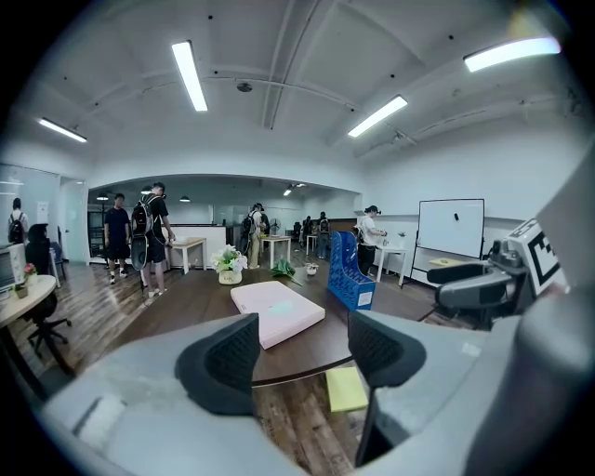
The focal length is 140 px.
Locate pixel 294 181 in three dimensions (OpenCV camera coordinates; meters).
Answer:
(-0.189, -1.430, 3.115)

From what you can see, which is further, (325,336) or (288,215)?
(288,215)

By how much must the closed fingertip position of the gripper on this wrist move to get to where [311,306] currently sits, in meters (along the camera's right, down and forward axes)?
(0.026, 0.170, 0.359)

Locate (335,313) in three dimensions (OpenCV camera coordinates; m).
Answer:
(0.124, 0.269, 0.494)

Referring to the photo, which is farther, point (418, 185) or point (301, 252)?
point (301, 252)

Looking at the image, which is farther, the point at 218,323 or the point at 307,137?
the point at 307,137

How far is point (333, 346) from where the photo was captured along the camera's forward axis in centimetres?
33.3

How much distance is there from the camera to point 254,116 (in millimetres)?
2356

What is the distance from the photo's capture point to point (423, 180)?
6.798 ft

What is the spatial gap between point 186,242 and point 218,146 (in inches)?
84.57

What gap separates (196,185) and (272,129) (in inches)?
152.88

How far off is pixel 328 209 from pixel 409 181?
10.727 feet

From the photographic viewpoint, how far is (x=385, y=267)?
3.109 metres

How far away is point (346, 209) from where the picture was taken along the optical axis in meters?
4.438

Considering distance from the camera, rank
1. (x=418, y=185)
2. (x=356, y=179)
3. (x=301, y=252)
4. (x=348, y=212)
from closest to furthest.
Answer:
(x=418, y=185)
(x=356, y=179)
(x=348, y=212)
(x=301, y=252)

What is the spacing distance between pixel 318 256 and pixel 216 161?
3804mm

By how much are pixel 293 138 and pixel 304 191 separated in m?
2.893

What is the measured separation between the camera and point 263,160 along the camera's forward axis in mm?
2754

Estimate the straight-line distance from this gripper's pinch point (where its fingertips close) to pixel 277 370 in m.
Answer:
0.283

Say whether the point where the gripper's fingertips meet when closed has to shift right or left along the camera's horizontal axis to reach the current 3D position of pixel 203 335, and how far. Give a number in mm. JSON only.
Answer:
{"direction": "left", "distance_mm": 54}

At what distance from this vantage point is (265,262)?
3.621 metres

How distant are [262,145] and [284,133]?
607mm

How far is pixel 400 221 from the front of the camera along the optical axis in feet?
8.874

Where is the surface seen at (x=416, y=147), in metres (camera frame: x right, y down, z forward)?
(2.328, -1.949, 2.046)

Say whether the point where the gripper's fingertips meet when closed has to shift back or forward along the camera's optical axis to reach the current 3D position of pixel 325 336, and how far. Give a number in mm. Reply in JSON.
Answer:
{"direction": "forward", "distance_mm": 266}

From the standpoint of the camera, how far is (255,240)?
294.5 cm

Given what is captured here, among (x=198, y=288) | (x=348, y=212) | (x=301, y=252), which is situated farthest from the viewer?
(x=301, y=252)
